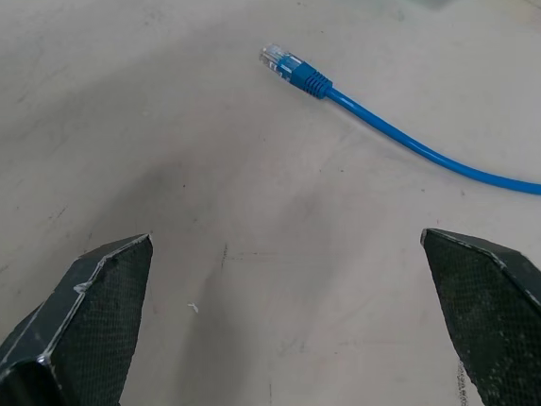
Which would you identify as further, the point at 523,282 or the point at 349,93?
the point at 349,93

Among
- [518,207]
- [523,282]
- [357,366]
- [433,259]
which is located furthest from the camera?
[518,207]

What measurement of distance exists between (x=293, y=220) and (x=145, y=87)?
3.58 inches

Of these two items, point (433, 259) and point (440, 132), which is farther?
point (440, 132)

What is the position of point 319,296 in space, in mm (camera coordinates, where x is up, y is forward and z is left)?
(-34, 137, -18)

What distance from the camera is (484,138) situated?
0.189 m

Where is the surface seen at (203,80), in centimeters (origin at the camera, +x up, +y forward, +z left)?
(5.8, 17.6, 3.2)

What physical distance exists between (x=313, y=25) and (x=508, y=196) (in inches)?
5.21

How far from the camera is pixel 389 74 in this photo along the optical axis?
199mm

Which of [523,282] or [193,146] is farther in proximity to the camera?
[193,146]

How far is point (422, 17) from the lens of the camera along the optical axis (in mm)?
232

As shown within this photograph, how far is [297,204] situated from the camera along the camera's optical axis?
0.505 feet

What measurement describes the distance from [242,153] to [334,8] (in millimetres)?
122

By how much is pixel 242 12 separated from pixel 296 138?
0.087 metres

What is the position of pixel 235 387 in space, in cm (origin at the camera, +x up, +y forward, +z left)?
(-5.9, 11.8, 1.1)

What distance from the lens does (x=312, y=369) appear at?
12.5cm

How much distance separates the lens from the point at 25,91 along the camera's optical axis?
6.13 inches

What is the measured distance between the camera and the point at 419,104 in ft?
0.631

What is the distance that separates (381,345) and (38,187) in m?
0.138

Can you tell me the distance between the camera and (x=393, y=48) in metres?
0.211

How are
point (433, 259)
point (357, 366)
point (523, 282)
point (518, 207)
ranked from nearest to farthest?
1. point (523, 282)
2. point (433, 259)
3. point (357, 366)
4. point (518, 207)

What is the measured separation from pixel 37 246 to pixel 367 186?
13.1cm

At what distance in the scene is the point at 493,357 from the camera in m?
0.074
